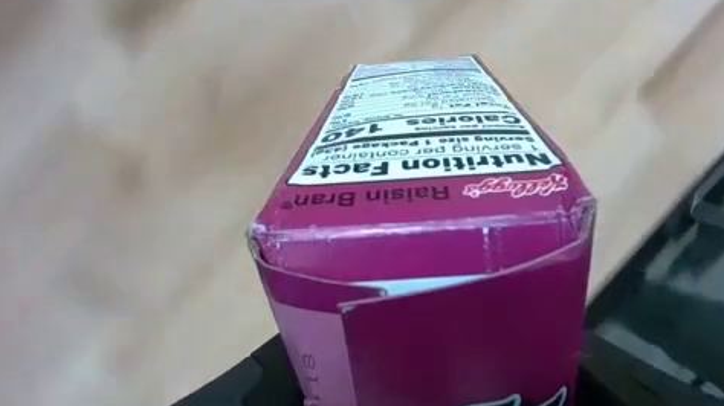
Q: Quick check: how far is the pink Raisin Bran box at (423, 260) from the spot at (582, 364) in centimetres?
A: Around 3.6 cm.
Q: Give me the range from the camera to the spot at (582, 364). Give it in centimetres.
A: Around 7.0 cm.
Q: Checking: how far is the pink Raisin Bran box at (423, 260) from my camera right now in centimetres?
A: Around 5.3 cm.
Q: Checking: how far is the spot at (324, 188) from my camera right now in centimetres?
A: Around 6.4 cm.
Q: quick check: the spot at (711, 226) or the spot at (550, 402) closer to cam?
A: The spot at (550, 402).
Q: how far away is the spot at (623, 364) from the camera in this shot
Give it in centimetres.
A: Around 7.0 cm.
Q: How far away from the viewer does the spot at (69, 40) sit in centimetres?
A: Around 23.0 cm.
